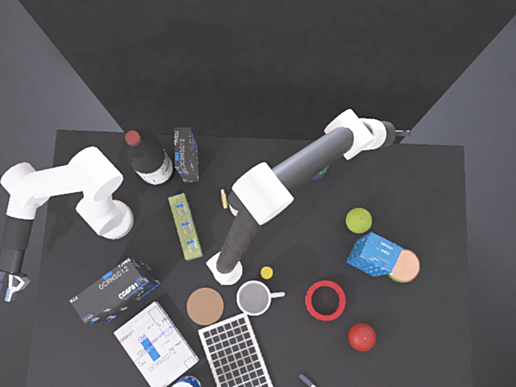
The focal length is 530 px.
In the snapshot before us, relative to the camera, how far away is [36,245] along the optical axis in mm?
2261

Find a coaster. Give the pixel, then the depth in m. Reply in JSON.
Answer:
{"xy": [205, 306], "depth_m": 1.370}

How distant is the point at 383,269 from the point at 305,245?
0.823 ft

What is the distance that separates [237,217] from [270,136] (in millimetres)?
1404

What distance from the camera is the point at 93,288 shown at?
1182mm

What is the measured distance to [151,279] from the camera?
1282mm

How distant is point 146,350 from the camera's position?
131.8cm

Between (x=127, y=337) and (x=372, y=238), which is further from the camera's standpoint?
(x=127, y=337)

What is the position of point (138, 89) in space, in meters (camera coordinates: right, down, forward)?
(-0.393, -0.343, 1.739)

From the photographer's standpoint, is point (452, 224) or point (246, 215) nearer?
point (246, 215)

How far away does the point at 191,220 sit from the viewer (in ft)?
4.51

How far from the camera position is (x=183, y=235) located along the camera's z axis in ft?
4.49

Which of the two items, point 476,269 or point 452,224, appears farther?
point 476,269

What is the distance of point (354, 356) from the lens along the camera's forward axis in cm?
134.9

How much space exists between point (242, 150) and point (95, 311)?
570 mm

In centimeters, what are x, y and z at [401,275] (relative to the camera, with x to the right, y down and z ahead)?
(36.8, 20.9, 135.4)

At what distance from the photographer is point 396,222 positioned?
4.646 ft

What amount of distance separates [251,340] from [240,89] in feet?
2.62
